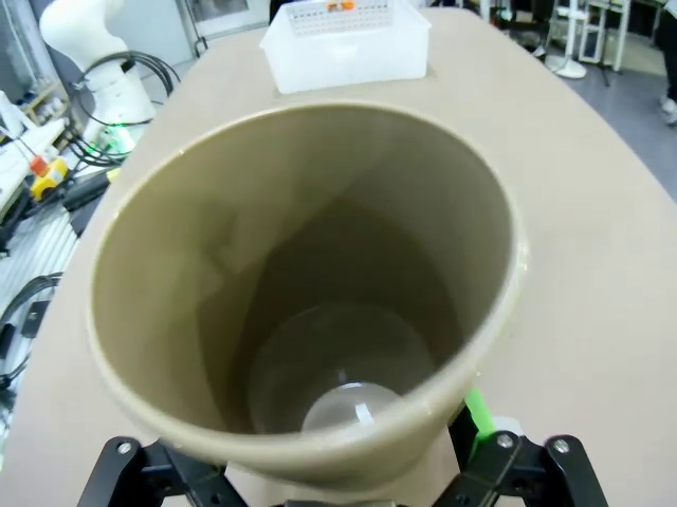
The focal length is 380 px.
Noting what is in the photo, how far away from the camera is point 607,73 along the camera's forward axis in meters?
2.190

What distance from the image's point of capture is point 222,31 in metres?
3.218

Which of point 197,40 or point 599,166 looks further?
point 197,40

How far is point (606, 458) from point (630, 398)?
0.042 m

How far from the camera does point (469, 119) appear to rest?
36.9 cm

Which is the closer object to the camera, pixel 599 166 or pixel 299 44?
pixel 599 166

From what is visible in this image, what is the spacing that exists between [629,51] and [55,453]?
439.7 cm

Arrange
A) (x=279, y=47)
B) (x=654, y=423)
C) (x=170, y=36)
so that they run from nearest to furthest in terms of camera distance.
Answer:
(x=654, y=423)
(x=279, y=47)
(x=170, y=36)

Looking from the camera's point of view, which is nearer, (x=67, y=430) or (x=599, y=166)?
(x=67, y=430)

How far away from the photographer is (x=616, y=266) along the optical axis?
9.03 inches

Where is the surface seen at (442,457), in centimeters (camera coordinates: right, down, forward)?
(5.2, 9.8, 17.3)

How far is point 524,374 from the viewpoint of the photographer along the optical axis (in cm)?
19.5

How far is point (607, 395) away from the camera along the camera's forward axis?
0.175 meters

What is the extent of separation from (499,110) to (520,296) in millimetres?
252

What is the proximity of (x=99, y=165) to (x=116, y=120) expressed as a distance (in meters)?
0.096

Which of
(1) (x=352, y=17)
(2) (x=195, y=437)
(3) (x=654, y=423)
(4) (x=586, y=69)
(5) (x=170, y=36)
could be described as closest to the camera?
(2) (x=195, y=437)

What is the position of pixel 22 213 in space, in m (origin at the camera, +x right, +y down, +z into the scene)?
(-0.678, -0.111, 0.617)

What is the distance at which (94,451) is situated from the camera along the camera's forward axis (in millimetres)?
192

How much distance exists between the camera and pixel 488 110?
38.0cm

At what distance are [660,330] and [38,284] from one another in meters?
0.749

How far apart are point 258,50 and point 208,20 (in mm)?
3403

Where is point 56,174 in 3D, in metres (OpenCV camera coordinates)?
(-0.607, -0.195, 0.651)

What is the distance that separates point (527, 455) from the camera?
0.085 m
